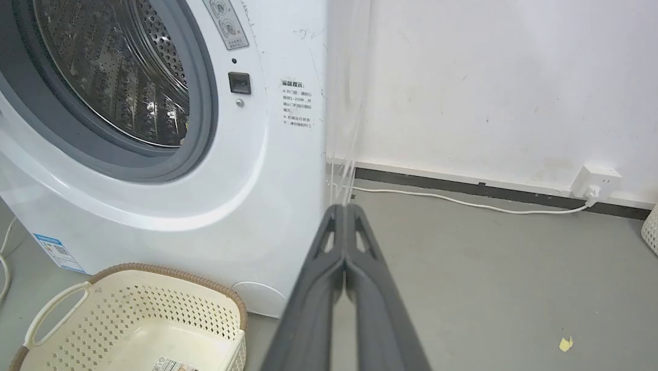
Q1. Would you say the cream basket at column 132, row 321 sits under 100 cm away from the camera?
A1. Yes.

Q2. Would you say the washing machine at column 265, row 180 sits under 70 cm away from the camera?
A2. Yes.

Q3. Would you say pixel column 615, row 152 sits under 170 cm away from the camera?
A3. Yes.

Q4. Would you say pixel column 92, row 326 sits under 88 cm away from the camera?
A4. Yes.

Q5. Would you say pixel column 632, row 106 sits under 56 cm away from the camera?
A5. No.

